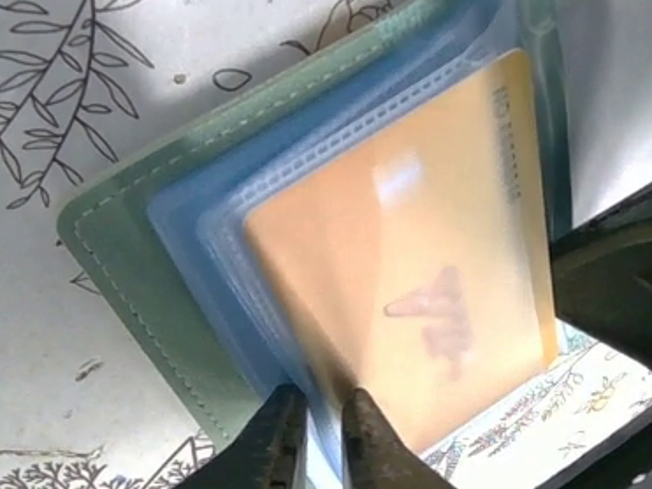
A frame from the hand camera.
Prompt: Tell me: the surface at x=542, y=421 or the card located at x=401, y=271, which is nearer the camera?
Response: The card located at x=401, y=271.

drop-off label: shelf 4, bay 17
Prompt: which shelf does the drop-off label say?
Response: shelf 4

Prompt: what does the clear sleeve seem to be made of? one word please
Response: plastic

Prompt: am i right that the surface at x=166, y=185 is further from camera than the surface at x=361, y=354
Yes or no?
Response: No.

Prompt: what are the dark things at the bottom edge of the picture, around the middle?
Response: they look like the tips of the gripper's fingers.

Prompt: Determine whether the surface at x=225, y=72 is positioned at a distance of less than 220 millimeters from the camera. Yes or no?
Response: Yes.

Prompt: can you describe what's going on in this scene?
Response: a green holder with stitched edges lies open on a pale surface decorated with line drawings of plants. inside it are bluish clear sleeves, one of them holding a yellow-orange card. dark gripper fingers reach in from the bottom, close to the edge of the sleeves.

